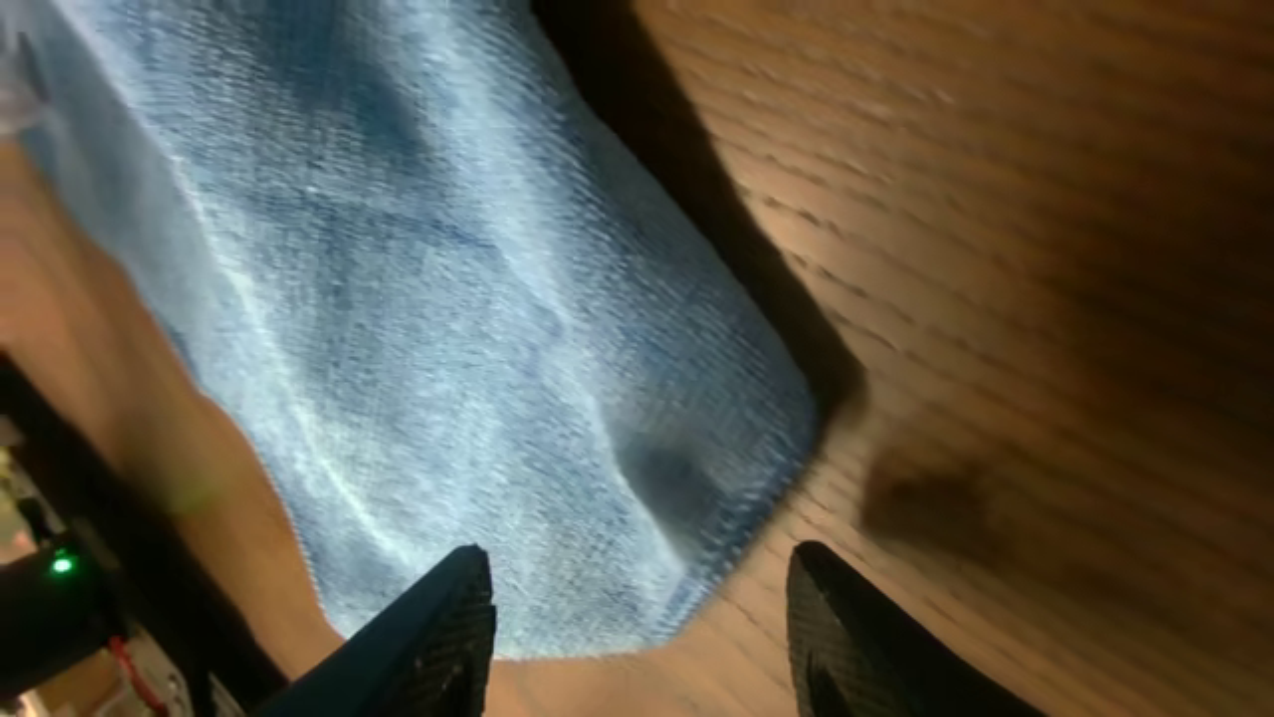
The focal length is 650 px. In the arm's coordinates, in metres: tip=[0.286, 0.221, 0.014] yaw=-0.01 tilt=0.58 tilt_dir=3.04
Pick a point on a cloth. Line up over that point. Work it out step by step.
Cloth: pixel (474, 339)
Going straight down, the gripper lands at: (684, 535)
Error right in the image ~ -0.052 m
Error up in the image ~ 0.023 m
Image right, in the arm's axes = (cos(yaw), sin(yaw)) = (cos(-0.01), sin(-0.01)) = (1.000, -0.010)
Image up, in the arm's axes = (-sin(yaw), cos(yaw)) = (0.010, 1.000)
Move = error right * image right + error up * image up = -0.052 * (1.000, -0.010) + 0.023 * (0.010, 1.000) = (-0.052, 0.024) m
New position = tip + move = (0.286, 0.221) + (-0.052, 0.024) = (0.234, 0.245) m
Distance to move = sqrt((-0.052)**2 + 0.024**2) = 0.057 m
Lined up before moving (within 0.02 m)? 0.057 >= 0.02, so no
